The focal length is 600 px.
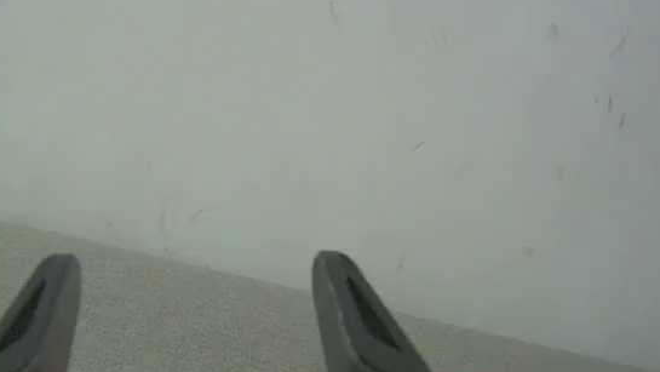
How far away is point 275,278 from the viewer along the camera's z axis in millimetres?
666

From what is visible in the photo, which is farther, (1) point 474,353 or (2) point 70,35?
(2) point 70,35

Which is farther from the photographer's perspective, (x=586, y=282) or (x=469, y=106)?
(x=586, y=282)

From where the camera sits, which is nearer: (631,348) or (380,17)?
(380,17)

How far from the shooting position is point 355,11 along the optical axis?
563 millimetres

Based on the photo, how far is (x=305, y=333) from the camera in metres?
0.437

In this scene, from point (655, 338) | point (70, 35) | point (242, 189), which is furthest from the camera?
point (655, 338)

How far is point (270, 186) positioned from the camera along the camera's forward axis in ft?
2.048

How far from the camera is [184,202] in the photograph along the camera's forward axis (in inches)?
24.55

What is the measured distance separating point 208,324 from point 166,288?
53mm

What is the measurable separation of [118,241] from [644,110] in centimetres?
54.6

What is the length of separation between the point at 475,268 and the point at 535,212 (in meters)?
0.085

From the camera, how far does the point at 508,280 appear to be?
68.7cm

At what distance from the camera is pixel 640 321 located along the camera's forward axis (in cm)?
71.9

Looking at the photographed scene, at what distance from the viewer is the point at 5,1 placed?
528 millimetres

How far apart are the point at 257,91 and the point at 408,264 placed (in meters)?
0.251

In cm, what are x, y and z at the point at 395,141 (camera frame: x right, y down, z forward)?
(6.2, -4.4, 61.6)

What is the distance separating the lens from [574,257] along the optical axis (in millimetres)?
682

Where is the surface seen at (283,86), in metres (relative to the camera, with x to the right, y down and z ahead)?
(-0.046, -0.096, 0.584)

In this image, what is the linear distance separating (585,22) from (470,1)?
10.6 centimetres

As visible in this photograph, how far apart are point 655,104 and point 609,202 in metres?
0.104

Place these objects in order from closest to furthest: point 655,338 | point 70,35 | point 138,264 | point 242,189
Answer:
point 138,264 < point 70,35 < point 242,189 < point 655,338

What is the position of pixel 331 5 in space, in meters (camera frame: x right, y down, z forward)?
(-0.001, -0.166, 0.559)
